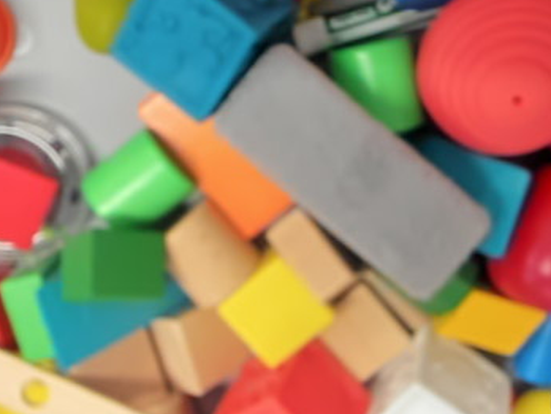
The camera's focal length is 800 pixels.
Estimate the camera's range to the point at (138, 111). [cm] Digits only. 40.7
Say which is nearer to the lens: the point at (374, 159) or the point at (103, 130). point at (374, 159)
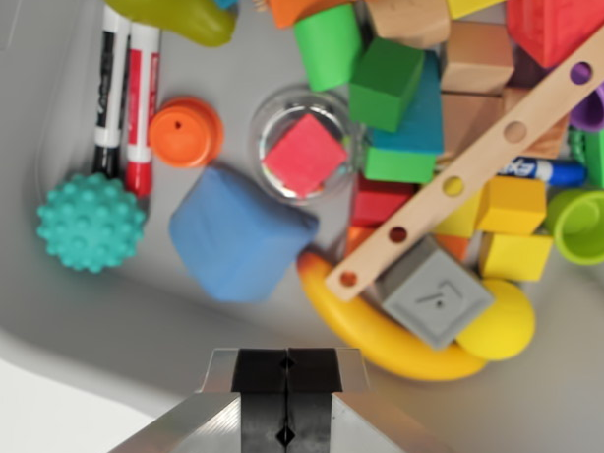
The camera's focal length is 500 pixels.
Estimate the camera's range to the point at (144, 257). [cm] Digits only. 40.1
